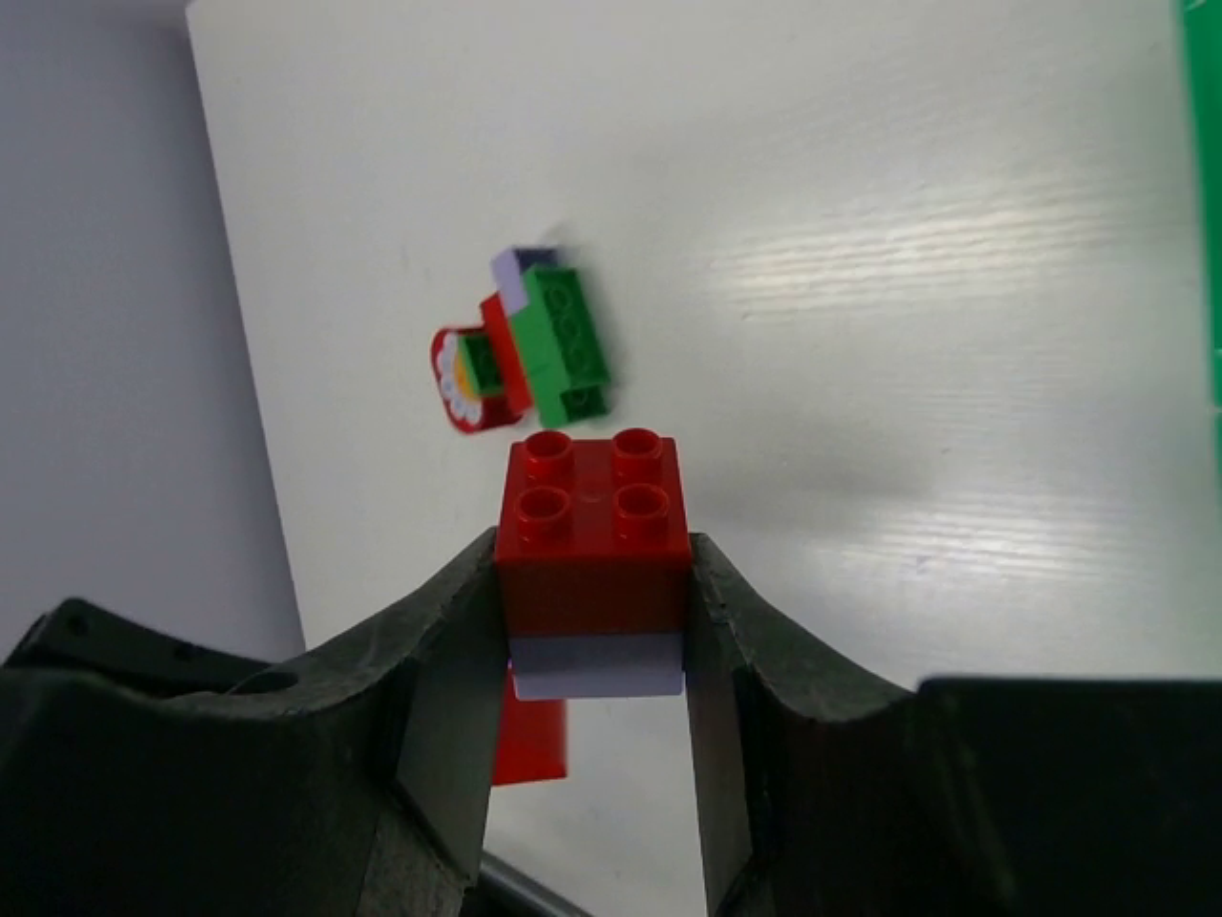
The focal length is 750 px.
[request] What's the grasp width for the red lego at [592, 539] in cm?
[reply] 3.2
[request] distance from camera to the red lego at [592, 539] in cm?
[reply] 12.7
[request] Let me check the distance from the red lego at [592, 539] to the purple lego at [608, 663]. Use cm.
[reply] 2.6
